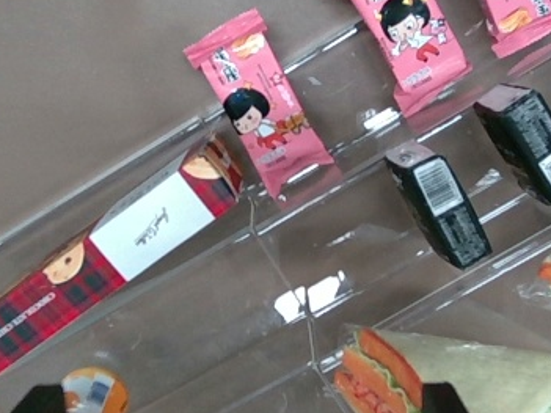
The left/right gap between the gripper fingers and the sandwich at (517, 393) measures 13.1 cm to the right.
The end effector points straight at the black box at (523, 129) after shifting 14.4 cm to the right and 5.8 cm up.
The end-effector-frame vertical offset from the gripper line to the sandwich at (517, 393) comes out to 8.0 cm down.
Only counting the approach direction, the black box at (523, 129) is forward of the fingertip plane by 20.2 cm.
